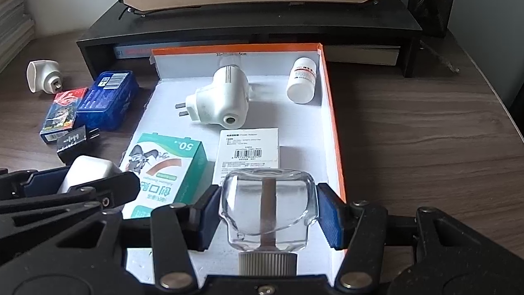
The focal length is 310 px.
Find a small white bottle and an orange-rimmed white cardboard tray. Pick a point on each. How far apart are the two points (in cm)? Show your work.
Small white bottle: at (304, 71), depth ≈ 36.0 cm
Orange-rimmed white cardboard tray: at (306, 127), depth ≈ 33.9 cm
Offset across the image ≈ 6.5 cm
Depth offset = 36.0 - 33.9 = 2.1 cm
Straight-line distance = sqrt(offset across the image^2 + depth offset^2) = sqrt(6.5^2 + 2.1^2) = 6.8 cm
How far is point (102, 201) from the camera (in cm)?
13.8
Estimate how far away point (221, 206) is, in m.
0.12
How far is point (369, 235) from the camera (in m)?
0.07
